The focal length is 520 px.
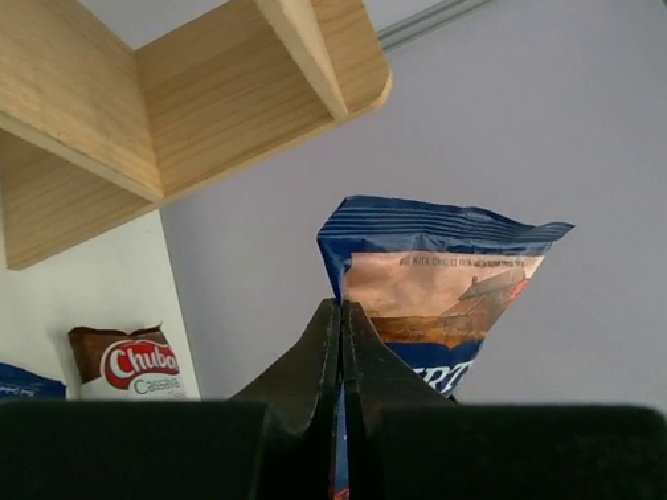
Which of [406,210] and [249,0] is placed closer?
[406,210]

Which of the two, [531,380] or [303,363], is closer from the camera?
[303,363]

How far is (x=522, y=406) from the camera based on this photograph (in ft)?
0.111

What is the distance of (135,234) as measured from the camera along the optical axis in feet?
2.827

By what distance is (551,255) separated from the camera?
2.633ft

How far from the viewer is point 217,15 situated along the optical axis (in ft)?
1.906

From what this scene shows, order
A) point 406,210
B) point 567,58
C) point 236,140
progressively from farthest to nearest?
point 567,58 → point 236,140 → point 406,210

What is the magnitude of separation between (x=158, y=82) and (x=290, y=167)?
40.5 centimetres

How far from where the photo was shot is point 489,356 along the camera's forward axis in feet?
2.642

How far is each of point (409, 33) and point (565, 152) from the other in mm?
355

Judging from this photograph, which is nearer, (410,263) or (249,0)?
(410,263)

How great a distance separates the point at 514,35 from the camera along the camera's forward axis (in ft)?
2.908

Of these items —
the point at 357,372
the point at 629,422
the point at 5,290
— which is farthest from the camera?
the point at 5,290

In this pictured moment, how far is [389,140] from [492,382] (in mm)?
449

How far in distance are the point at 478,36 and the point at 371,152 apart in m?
0.281

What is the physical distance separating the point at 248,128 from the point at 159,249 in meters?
0.454

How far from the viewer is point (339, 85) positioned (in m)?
0.509

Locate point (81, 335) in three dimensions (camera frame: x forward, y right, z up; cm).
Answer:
(61.2, -29.6, -10.0)

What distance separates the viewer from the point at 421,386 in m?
0.087

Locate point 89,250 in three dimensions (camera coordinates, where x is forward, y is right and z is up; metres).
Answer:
(0.743, -0.347, -0.001)

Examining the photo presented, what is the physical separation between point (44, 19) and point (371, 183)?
1.856 feet

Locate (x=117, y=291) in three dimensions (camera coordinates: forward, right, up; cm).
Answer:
(76.4, -31.7, -6.1)

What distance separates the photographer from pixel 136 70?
60.0 cm
